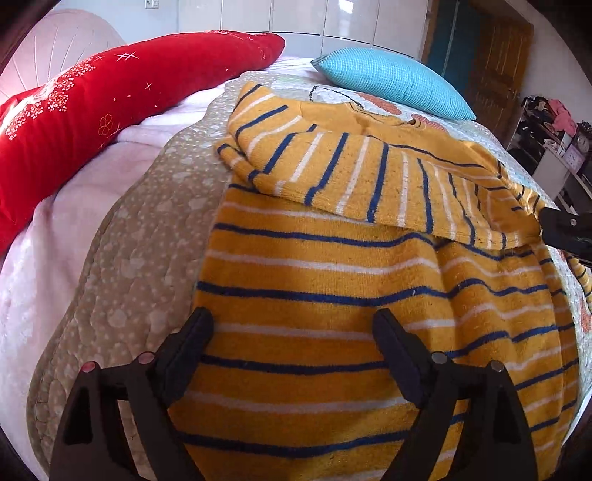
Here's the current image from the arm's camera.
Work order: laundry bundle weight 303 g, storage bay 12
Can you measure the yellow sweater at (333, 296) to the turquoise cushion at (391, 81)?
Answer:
20.7 inches
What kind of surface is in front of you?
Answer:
It is a bed with a pale quilted cover on it.
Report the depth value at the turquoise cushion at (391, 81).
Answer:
15.0 inches
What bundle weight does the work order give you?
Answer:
The work order gives a bundle weight of 303 g.
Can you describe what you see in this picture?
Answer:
A mustard-yellow garment with navy and white stripes lies partly folded on a bed, with a long red cushion and a blue pillow behind it and black gripper fingers in the foreground.
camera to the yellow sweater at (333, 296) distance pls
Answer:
4.7 inches
